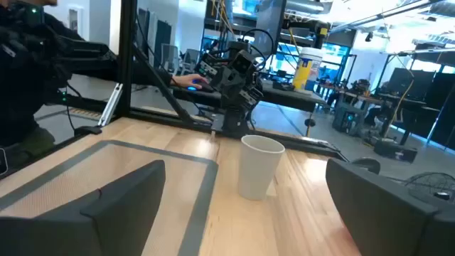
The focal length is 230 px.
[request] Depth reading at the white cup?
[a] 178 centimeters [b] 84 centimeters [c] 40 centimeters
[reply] c
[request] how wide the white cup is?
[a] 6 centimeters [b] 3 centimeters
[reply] a
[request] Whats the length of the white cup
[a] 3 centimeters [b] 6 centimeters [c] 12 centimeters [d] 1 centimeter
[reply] c
